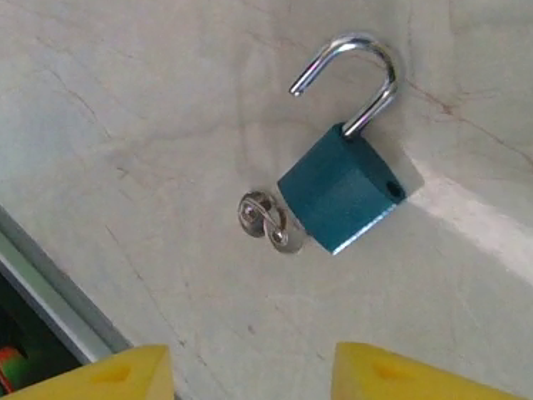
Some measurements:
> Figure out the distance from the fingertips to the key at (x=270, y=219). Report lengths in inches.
Around 2.9 inches, I'd say.
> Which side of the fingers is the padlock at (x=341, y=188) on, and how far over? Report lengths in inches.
0.9 inches right, roughly.
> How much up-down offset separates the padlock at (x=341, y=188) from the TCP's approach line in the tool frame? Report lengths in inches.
It's 0.3 inches up.
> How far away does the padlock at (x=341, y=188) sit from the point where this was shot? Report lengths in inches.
5.3 inches, roughly.
